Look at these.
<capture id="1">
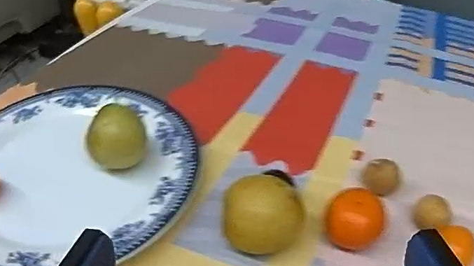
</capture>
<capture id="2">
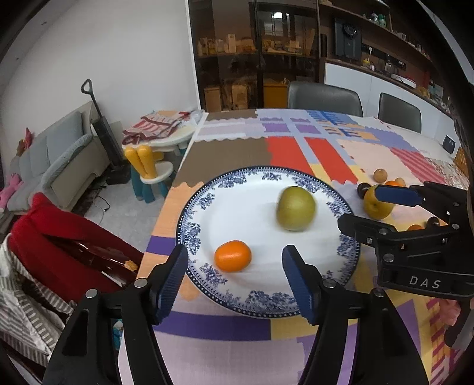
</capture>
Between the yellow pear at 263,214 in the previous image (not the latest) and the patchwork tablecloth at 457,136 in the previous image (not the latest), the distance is 223 mm.
